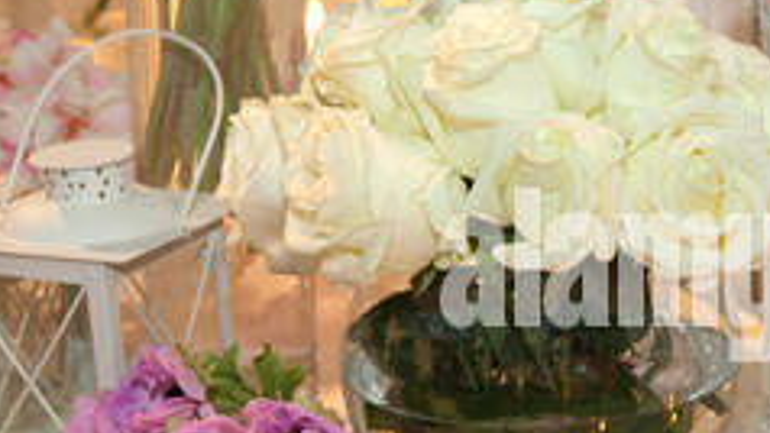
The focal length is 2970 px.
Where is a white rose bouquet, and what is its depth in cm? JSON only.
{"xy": [525, 195], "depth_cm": 122.8}
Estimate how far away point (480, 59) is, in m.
1.223
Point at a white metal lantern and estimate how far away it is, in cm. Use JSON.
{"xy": [72, 292], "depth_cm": 141.4}
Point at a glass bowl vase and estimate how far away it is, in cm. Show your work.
Pixel: (538, 418)
Edges: (351, 415), (726, 418)
Size in the image = sqrt((726 - 351)**2 + (418 - 415)**2) = 375 px
True size ~ 16.3 cm
Depth = focal length * true size / size in the image = 2970 * 16.3 / 375 = 129.1 cm
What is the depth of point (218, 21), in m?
1.525
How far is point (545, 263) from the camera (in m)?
1.228
